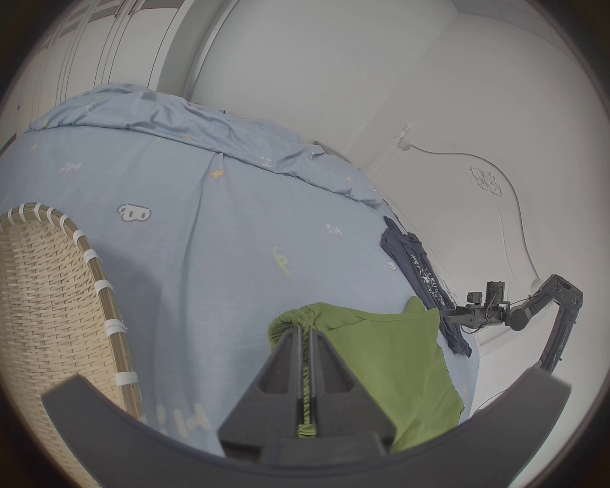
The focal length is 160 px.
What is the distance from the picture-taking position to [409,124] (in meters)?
0.94

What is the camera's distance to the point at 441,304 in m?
0.48

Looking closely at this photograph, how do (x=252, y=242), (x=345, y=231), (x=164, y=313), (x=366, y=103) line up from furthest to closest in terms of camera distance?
1. (x=366, y=103)
2. (x=345, y=231)
3. (x=252, y=242)
4. (x=164, y=313)

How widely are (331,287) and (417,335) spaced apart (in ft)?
0.62

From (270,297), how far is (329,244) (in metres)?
0.20

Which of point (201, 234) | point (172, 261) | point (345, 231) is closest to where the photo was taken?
point (172, 261)

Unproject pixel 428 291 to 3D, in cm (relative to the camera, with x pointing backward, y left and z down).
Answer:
(-49.5, -44.5, 17.1)

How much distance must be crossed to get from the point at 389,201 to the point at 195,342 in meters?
1.26

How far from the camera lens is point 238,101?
974mm

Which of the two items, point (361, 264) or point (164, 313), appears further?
point (361, 264)

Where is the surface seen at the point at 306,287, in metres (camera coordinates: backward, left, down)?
(-0.251, -0.003, 0.066)

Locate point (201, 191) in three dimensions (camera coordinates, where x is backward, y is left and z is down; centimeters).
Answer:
(-25.9, 18.5, -9.5)

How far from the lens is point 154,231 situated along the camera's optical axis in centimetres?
16.9

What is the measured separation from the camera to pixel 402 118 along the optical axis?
3.326ft

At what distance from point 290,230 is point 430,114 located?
138.7 centimetres

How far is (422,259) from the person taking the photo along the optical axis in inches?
26.43

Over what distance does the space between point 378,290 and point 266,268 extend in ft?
0.85

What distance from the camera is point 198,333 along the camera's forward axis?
135 millimetres

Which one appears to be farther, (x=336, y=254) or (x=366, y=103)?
(x=366, y=103)

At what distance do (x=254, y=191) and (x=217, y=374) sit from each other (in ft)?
1.08

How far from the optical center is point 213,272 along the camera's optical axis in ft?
0.61

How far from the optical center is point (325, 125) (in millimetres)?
1316

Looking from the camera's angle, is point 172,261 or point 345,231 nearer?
point 172,261
